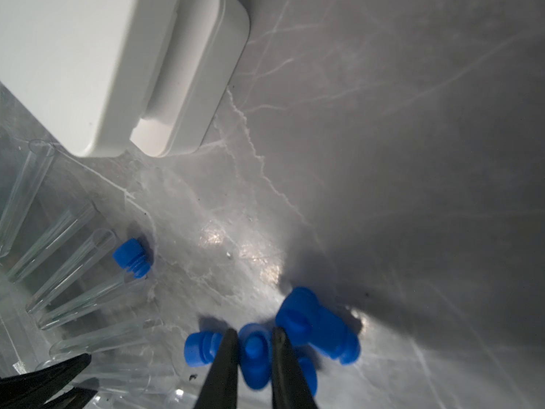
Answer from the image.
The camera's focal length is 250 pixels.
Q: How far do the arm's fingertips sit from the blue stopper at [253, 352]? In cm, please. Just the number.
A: 1.3
